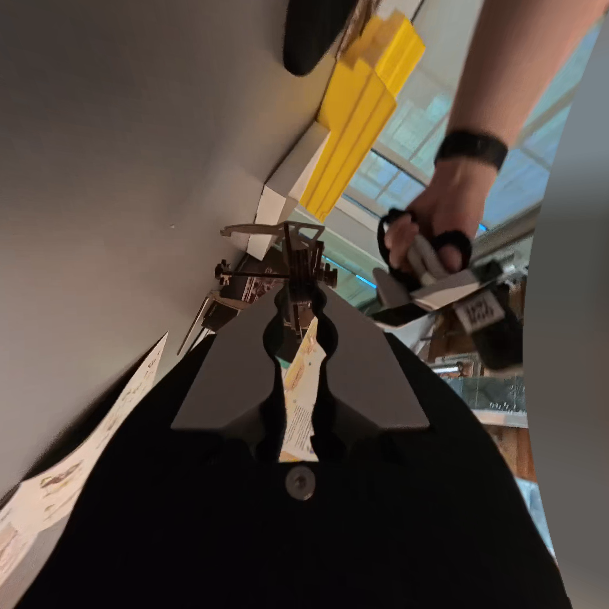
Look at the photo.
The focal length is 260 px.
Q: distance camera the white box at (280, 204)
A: 35.0 centimetres
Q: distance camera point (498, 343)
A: 24.8 centimetres
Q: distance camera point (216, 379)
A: 7.7 centimetres
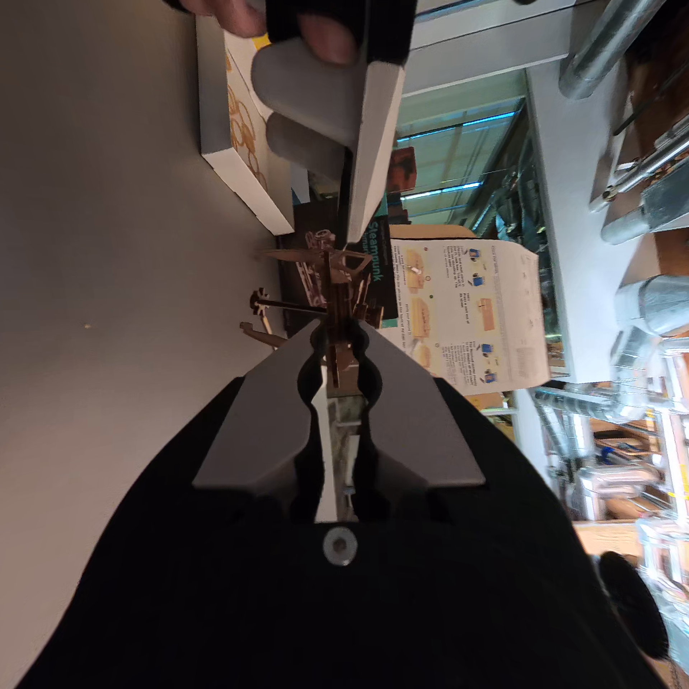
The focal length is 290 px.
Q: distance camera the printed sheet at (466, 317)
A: 51.8 centimetres
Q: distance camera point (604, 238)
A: 249.1 centimetres
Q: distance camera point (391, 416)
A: 8.0 centimetres
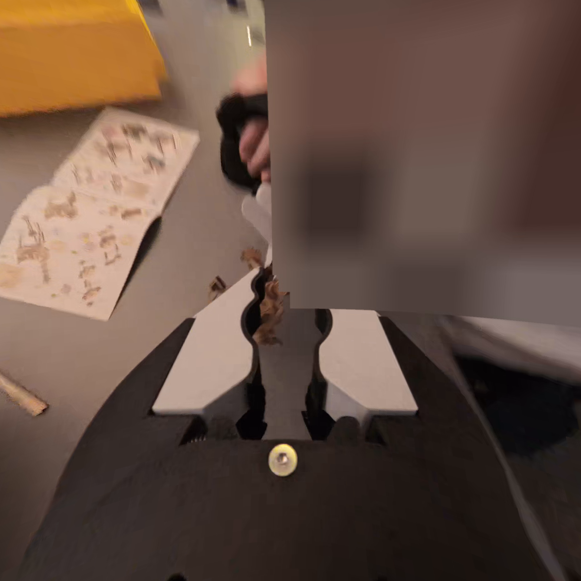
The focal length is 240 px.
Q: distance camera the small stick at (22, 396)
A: 23.5 centimetres
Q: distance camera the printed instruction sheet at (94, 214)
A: 29.6 centimetres
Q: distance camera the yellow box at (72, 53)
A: 30.9 centimetres
